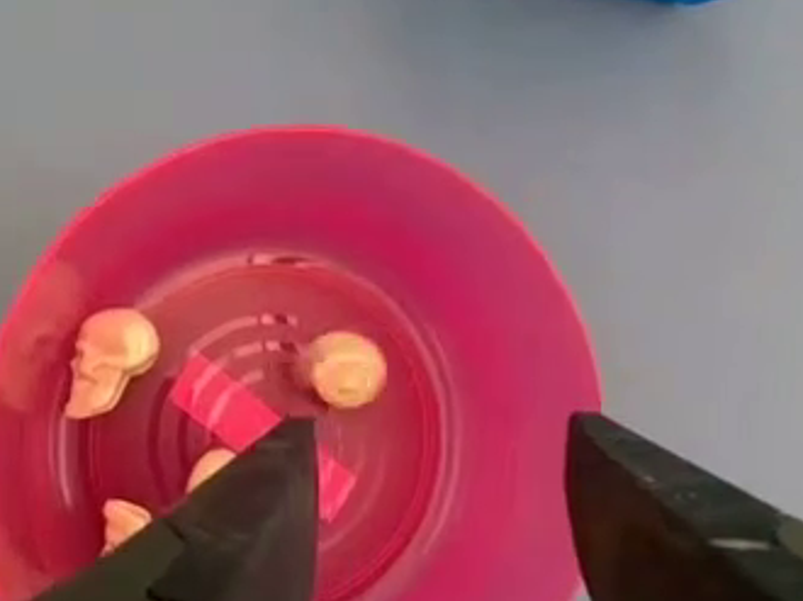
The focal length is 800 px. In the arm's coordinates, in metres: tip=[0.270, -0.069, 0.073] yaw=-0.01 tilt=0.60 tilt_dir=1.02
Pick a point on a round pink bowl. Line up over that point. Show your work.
Round pink bowl: pixel (490, 312)
Where the gripper would land: (300, 459)
Offset right in the image ≈ 0.036 m
Offset up in the image ≈ 0.032 m
Image right, in the arm's axes = (cos(yaw), sin(yaw)) = (cos(-0.01), sin(-0.01)) = (1.000, -0.010)
Image up, in the arm's axes = (-sin(yaw), cos(yaw)) = (0.010, 1.000)
Move = offset right × image right + offset up × image up = 0.036 × (1.000, -0.010) + 0.032 × (0.010, 1.000) = (0.036, 0.032) m
Target = tip + move = (0.270, -0.069) + (0.036, 0.032) = (0.306, -0.037) m
Distance to move = √(0.036² + 0.032²) = 0.048 m
Lined up before moving (within 0.02 m)? 0.048 ≥ 0.02, so no
